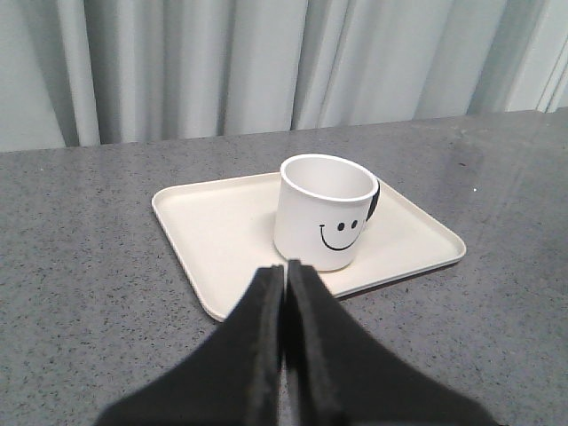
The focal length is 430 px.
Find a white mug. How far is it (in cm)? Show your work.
Pixel: (328, 199)
Opposite edges: (279, 201), (365, 223)
Size in the image = √((365 - 279)² + (223 - 201)²) = 89 px
True size ≈ 8.1 cm
Depth = focal length × true size / size in the image = 430 × 8.1 / 89 = 39.1 cm
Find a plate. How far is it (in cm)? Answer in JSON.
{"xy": [217, 222], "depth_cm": 46.5}
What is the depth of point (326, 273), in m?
0.414
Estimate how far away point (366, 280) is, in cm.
41.4
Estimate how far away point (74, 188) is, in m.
0.484
